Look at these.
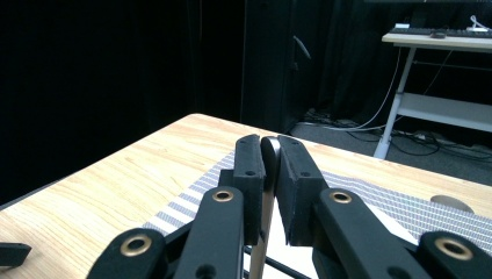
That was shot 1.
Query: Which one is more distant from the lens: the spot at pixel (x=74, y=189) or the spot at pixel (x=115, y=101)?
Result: the spot at pixel (x=115, y=101)
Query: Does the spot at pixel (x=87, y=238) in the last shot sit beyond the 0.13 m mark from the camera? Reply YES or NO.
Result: YES
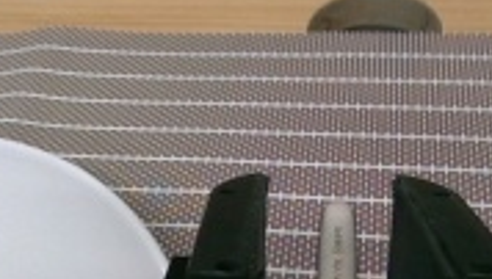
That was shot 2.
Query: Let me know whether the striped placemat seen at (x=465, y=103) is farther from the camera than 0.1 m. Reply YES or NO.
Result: YES
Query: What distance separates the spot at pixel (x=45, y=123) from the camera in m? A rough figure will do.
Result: 0.22 m
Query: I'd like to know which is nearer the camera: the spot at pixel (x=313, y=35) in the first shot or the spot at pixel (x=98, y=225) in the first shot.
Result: the spot at pixel (x=98, y=225) in the first shot
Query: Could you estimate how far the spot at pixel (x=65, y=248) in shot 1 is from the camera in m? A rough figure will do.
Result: 0.30 m
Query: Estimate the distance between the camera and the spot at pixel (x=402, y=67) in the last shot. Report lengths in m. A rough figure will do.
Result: 0.21 m
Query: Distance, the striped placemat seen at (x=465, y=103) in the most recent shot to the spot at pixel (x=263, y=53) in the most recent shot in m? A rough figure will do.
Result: 0.08 m
